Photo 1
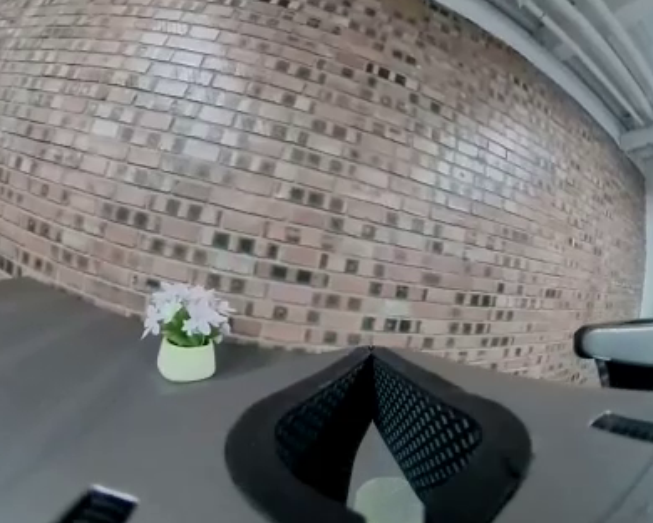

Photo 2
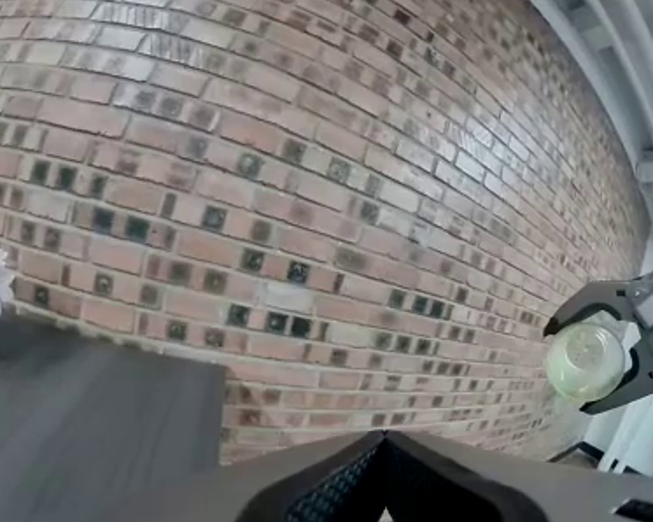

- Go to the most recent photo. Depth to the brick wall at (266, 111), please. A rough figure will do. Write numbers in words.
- twenty-one inches
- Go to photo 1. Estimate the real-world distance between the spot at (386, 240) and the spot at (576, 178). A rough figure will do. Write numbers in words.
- fifty-three inches
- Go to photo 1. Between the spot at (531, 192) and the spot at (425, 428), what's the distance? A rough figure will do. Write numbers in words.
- fifty-three inches
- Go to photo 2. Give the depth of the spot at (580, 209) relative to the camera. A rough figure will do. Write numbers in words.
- thirty-five inches
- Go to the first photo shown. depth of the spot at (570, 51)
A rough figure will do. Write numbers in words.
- thirty-two inches
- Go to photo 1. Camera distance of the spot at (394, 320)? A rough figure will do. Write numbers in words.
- thirty-four inches
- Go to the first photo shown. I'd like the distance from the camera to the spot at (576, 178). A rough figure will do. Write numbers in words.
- forty inches
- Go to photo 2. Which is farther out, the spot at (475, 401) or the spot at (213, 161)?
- the spot at (475, 401)
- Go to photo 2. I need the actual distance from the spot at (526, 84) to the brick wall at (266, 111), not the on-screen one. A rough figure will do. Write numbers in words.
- thirty-six inches
